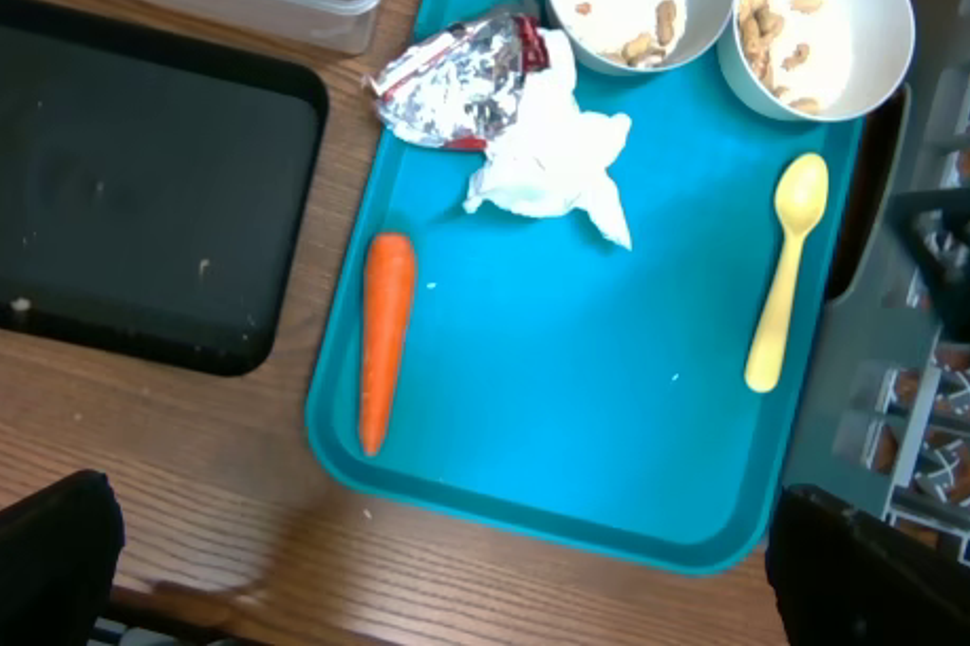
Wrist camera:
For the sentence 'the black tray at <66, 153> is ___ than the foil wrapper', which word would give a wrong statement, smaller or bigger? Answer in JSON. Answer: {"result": "smaller"}
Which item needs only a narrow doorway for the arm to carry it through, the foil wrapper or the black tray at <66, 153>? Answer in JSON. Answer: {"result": "the foil wrapper"}
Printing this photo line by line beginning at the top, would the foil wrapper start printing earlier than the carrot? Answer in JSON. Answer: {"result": "yes"}
